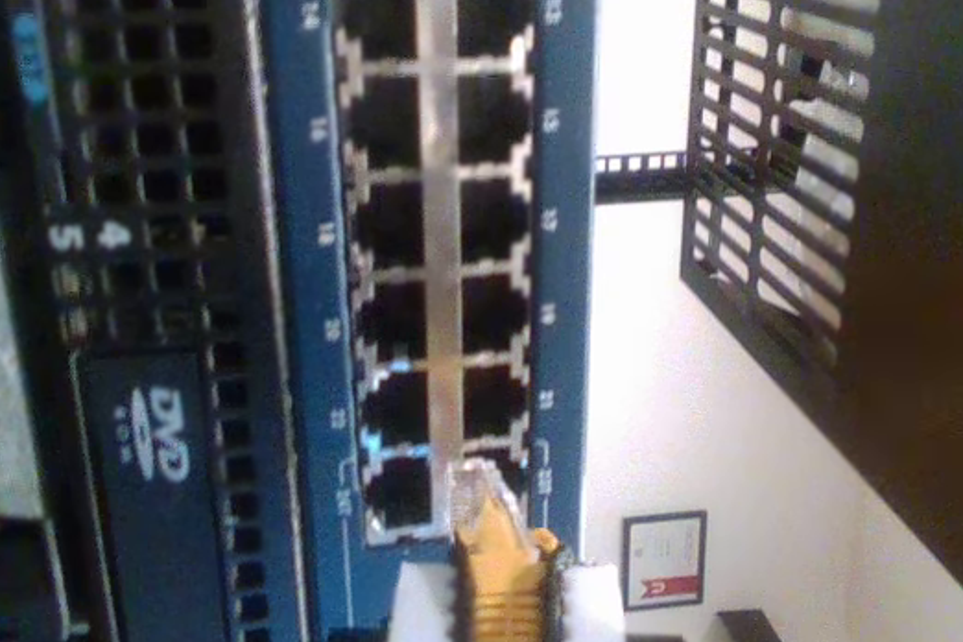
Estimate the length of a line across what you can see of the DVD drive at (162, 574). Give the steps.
Real size ≈ 1.4 cm
Opposite edges: (113, 579), (221, 569)
Size in the image = sqrt((221 - 113)^2 + (579 - 569)^2) = 108 px
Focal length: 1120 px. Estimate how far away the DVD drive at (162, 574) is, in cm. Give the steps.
Distance = focal length * real size / size in the image = 1120 * 1.4 / 108 = 14.5 cm
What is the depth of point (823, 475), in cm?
455.8
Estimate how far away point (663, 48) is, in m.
2.330
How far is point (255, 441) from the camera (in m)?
0.152
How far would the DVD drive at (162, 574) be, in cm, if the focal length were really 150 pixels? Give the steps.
Distance = focal length * real size / size in the image = 150 * 1.4 / 108 = 1.9 cm
